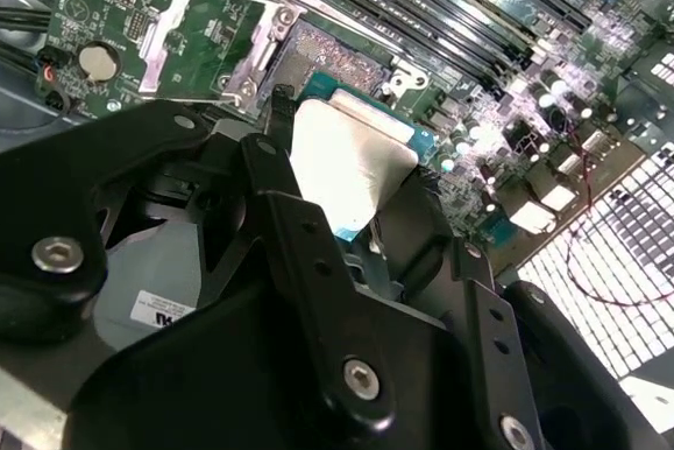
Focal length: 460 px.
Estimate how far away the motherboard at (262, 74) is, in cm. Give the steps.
True span: about 31.5 cm
Edges: (42, 74), (625, 74)
Apparent span = 625 - 42 = 583 px
Distance = focal length * true span / apparent span = 460 * 31.5 / 583 = 24.9 cm
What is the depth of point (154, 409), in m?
0.054
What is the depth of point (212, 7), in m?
0.239
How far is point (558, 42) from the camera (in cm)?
24.4
